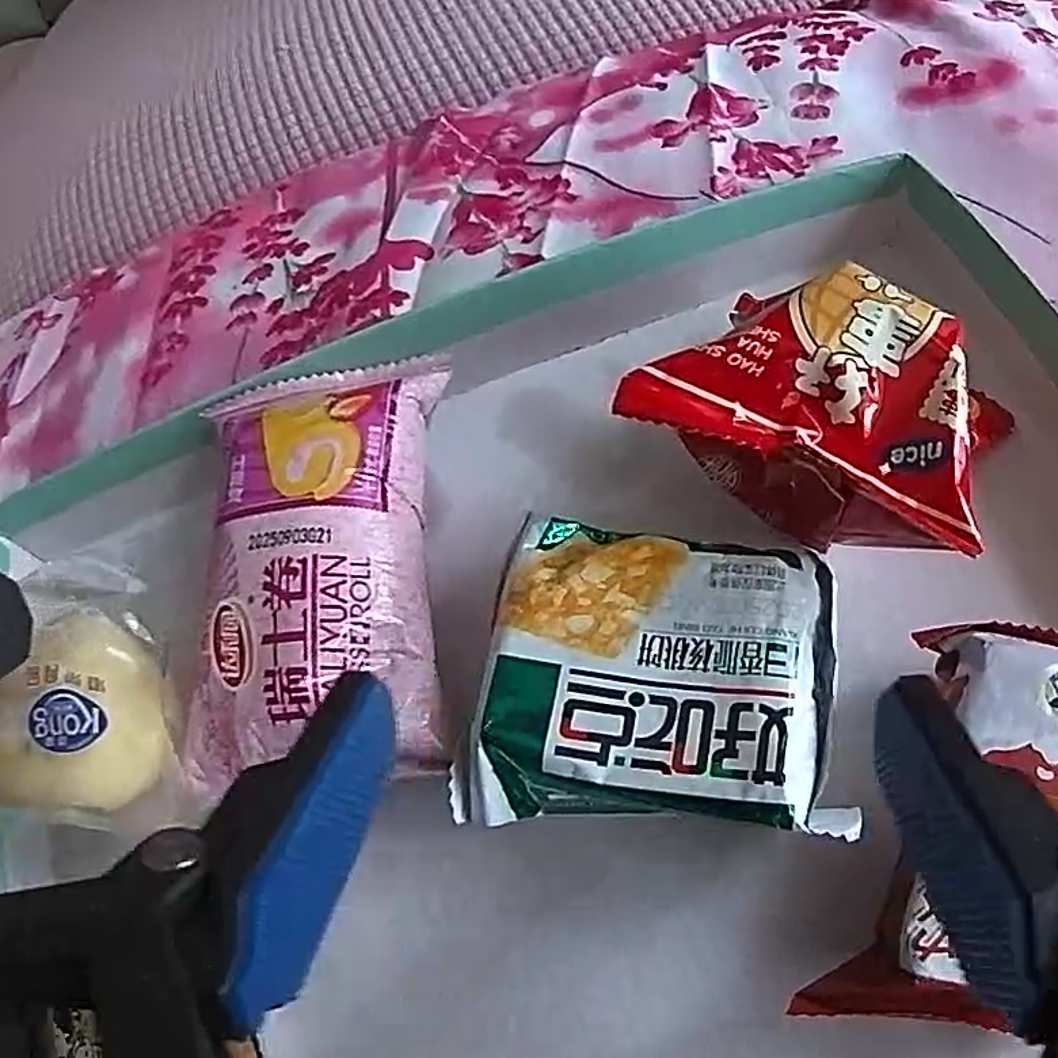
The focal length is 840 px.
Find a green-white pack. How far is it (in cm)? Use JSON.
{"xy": [668, 687], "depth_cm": 14.5}
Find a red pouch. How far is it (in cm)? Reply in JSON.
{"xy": [817, 429], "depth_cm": 14.9}
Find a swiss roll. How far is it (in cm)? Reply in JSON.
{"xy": [328, 564], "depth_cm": 16.0}
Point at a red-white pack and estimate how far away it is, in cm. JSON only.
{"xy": [1047, 727], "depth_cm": 12.8}
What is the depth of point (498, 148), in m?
0.277
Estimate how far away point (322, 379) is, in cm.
19.8
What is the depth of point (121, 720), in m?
0.138
